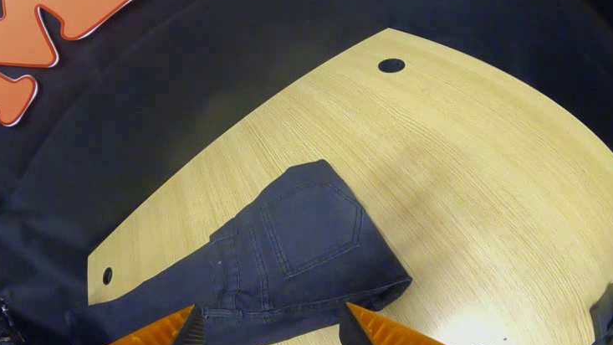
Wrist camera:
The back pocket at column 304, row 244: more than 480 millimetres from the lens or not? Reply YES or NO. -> NO
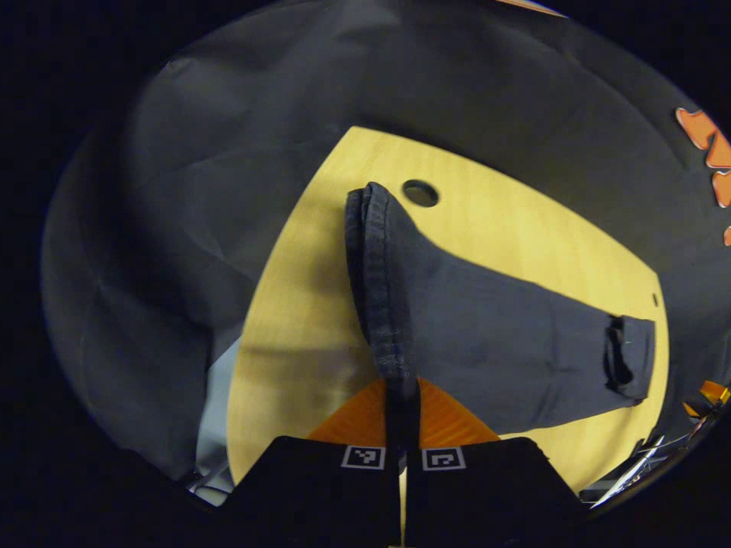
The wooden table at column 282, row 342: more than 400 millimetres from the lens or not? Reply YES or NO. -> NO
